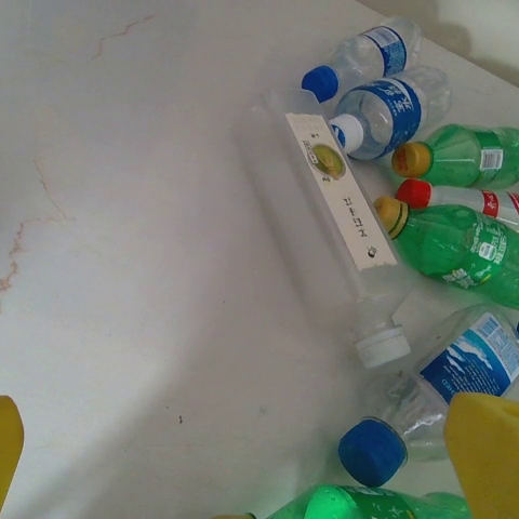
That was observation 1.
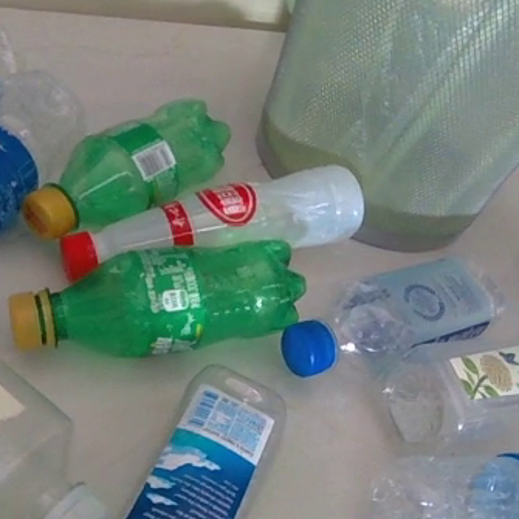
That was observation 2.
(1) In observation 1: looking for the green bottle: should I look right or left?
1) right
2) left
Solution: 1
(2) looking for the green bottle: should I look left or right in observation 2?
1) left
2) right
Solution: 1
